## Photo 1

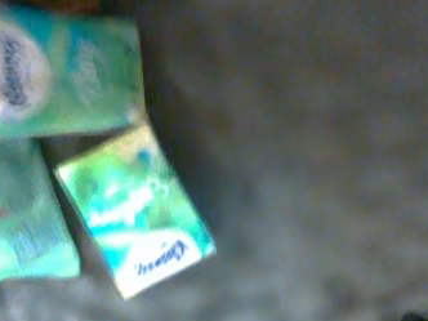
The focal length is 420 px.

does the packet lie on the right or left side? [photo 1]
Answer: Left
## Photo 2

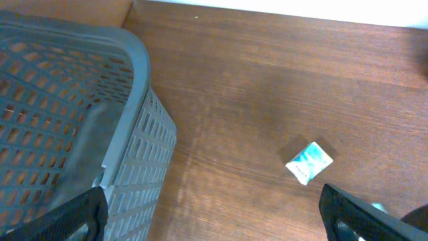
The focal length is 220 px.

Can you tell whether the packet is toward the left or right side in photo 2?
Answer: Right
